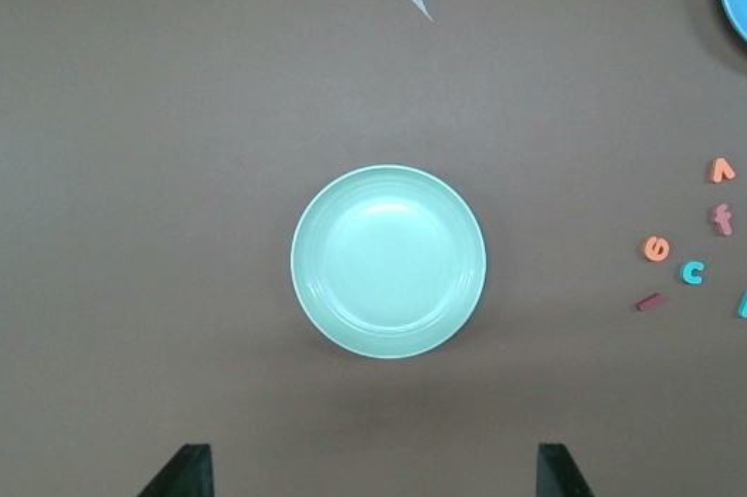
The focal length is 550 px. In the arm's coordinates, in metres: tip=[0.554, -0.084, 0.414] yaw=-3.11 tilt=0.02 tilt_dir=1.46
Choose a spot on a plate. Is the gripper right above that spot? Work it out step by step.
Plate: pixel (389, 249)
Going straight down, the gripper lands at: (403, 264)
Offset right in the picture ~ -0.015 m
Offset up in the picture ~ 0.015 m
Picture right, in the arm's axes = (cos(yaw), sin(yaw)) = (cos(-3.11), sin(-3.11)) = (-1.000, -0.032)
Picture up, in the arm's axes = (-sin(yaw), cos(yaw)) = (0.032, -1.000)
Move = offset right * picture right + offset up * picture up = -0.015 * (-1.000, -0.032) + 0.015 * (0.032, -1.000) = (0.015, -0.015) m
New position = tip + move = (0.554, -0.084) + (0.015, -0.015) = (0.569, -0.099) m
Length of the move = sqrt(0.015**2 + (-0.015)**2) = 0.021 m
Lined up (within 0.02 m)? 0.021 >= 0.02, so no
